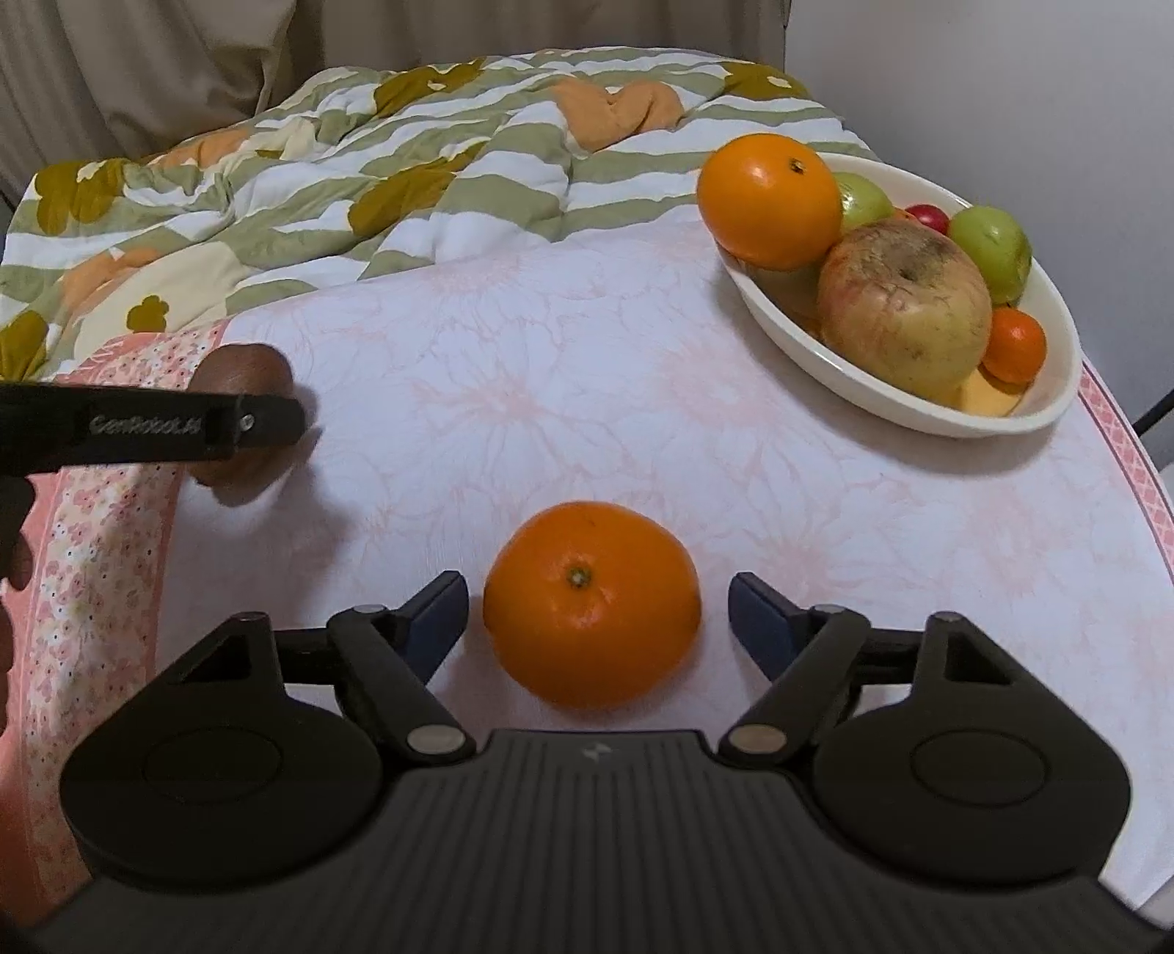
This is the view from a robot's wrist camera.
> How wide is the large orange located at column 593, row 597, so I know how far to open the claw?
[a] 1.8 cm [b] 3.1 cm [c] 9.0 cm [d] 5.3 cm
d
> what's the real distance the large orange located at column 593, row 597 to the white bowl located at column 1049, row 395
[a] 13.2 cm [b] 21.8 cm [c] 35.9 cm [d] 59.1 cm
b
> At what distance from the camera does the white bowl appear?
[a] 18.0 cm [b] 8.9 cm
a
